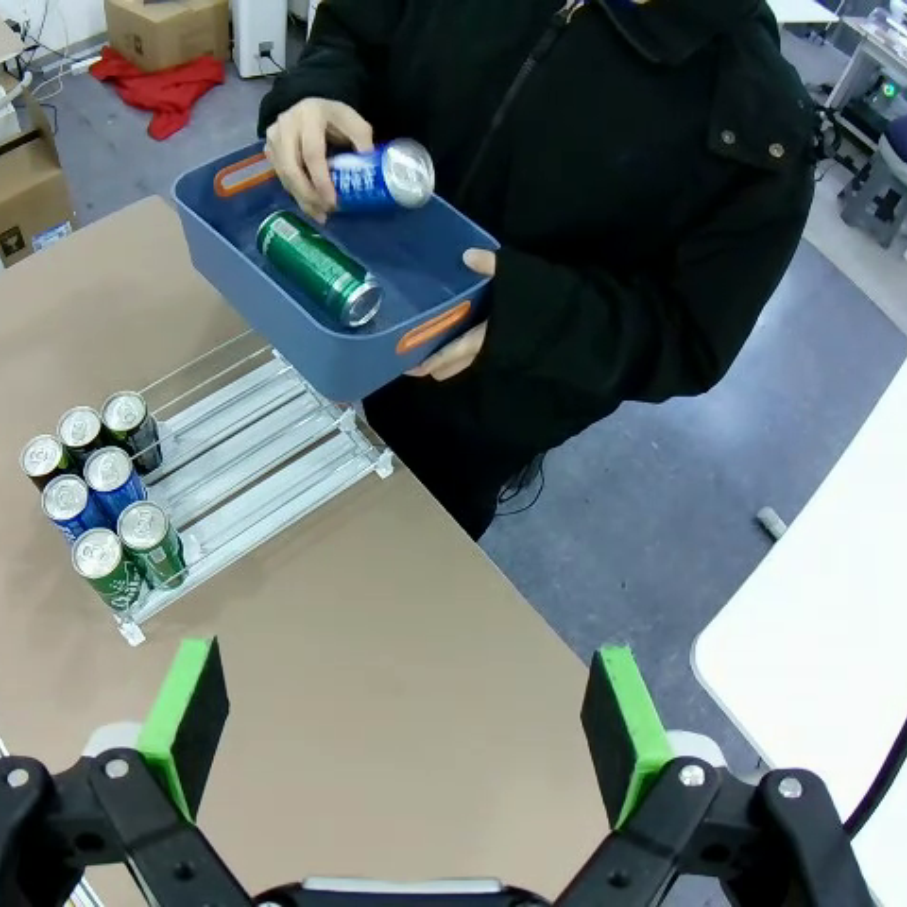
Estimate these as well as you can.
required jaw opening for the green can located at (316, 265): 0.051 m.
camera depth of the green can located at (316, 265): 0.598 m.
